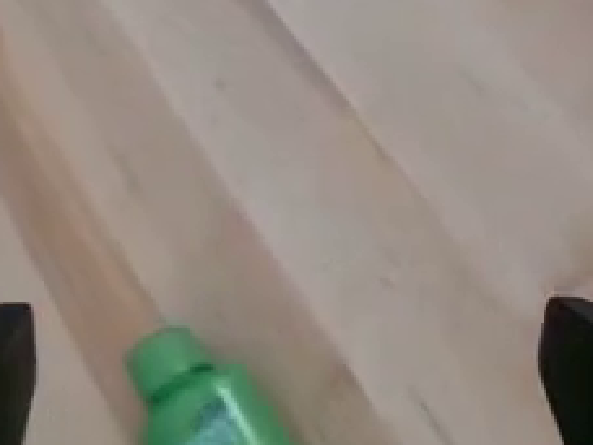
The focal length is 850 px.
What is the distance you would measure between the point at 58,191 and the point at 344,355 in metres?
0.124

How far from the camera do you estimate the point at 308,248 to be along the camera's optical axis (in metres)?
0.252

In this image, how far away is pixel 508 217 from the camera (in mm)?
228

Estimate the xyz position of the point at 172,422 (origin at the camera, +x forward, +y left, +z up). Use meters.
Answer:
(0.233, 0.034, -0.055)

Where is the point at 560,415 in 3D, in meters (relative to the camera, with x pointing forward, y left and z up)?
(0.107, -0.032, -0.024)

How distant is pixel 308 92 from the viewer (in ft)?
0.853

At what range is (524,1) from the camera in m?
0.234

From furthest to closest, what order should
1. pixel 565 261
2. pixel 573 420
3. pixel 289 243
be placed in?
pixel 289 243 > pixel 565 261 > pixel 573 420

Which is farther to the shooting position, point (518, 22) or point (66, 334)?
point (66, 334)

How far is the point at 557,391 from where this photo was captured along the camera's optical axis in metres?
0.107

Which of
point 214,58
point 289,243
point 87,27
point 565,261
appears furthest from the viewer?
point 87,27

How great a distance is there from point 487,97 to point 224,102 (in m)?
0.084

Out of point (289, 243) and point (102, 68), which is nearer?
point (289, 243)

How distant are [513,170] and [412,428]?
0.241 feet

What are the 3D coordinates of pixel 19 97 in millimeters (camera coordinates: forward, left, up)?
(316, 106, 48)

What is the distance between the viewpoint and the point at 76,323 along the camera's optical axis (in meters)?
0.287

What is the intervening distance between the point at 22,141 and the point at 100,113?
3.8cm

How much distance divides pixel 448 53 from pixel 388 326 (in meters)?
0.078

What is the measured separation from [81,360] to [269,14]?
0.130 meters

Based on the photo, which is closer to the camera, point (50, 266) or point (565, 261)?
point (565, 261)

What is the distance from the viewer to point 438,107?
0.789 ft

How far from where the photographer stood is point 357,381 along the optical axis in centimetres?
23.9

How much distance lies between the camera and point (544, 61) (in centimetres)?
22.9
